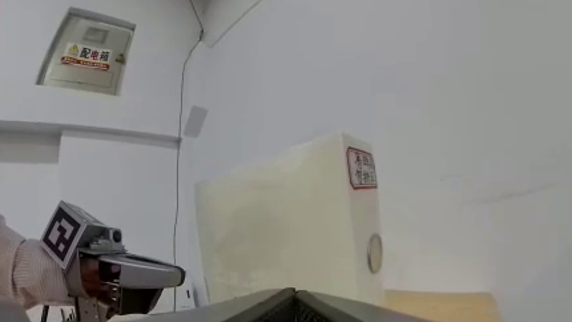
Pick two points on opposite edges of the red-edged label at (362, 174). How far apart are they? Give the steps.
True size ≈ 2.7 cm
Opposite edges: (359, 149), (364, 189)
Size in the image = √((364 - 359)² + (189 - 149)²) = 40 px
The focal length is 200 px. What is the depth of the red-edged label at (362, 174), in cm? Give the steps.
Distance = focal length · true size / size in the image = 200 · 2.7 / 40 = 13.5 cm
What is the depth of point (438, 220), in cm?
43.2
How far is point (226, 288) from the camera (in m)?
0.19
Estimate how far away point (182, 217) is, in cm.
100.7
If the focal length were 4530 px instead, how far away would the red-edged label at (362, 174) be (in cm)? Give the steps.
Distance = focal length · true size / size in the image = 4530 · 2.7 / 40 = 305.8 cm
